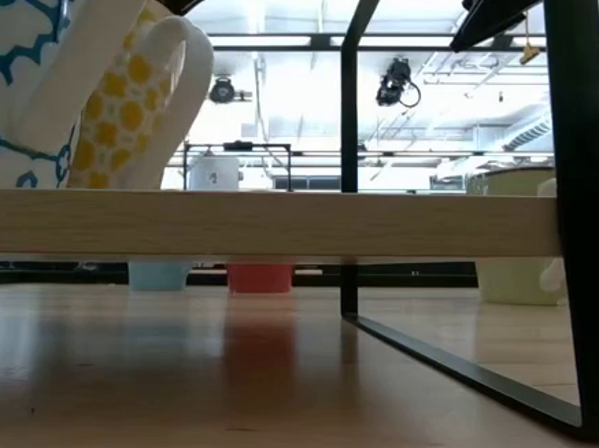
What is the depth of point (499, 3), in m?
0.365
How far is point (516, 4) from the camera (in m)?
0.362
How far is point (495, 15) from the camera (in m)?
0.368
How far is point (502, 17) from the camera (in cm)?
36.7
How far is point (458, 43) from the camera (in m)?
0.409
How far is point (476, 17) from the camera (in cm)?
37.1
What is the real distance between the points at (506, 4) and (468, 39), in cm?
4.7
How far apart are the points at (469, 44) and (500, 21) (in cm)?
4.2
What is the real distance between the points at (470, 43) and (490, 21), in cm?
3.9
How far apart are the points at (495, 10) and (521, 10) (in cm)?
1.9
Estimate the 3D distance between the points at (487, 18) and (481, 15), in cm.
0.5
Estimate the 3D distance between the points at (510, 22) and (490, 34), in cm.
2.3
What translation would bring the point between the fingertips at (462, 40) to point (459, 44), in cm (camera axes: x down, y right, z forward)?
-0.2, 0.4, 1.5
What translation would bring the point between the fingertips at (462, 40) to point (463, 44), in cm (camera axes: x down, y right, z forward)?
-0.2, 0.8, 1.5
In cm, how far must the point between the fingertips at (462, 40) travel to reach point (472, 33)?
1.9
